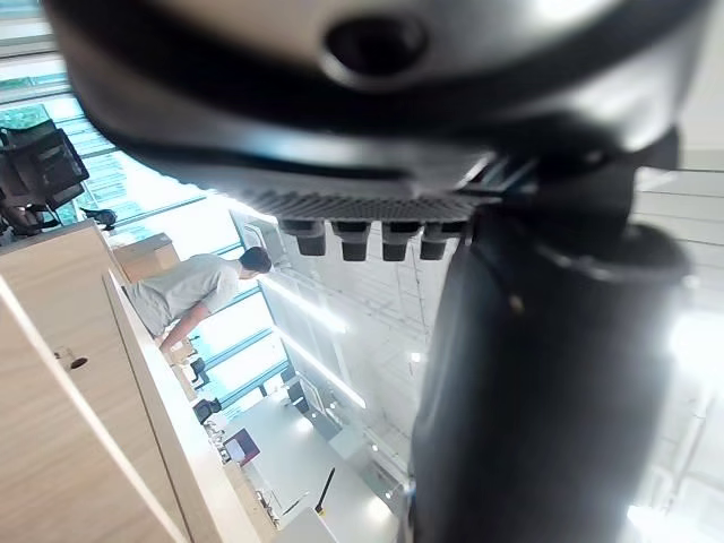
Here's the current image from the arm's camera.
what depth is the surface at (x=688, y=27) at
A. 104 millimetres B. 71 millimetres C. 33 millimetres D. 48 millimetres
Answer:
C
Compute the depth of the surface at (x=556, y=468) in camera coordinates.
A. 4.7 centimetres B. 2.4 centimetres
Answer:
A
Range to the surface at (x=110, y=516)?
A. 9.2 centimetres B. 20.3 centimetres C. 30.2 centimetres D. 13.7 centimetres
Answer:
B
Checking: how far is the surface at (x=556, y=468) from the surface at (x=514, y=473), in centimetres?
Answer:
0.6 centimetres
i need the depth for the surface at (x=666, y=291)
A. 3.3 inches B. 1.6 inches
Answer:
B
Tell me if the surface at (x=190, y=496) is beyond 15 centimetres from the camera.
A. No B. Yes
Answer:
B
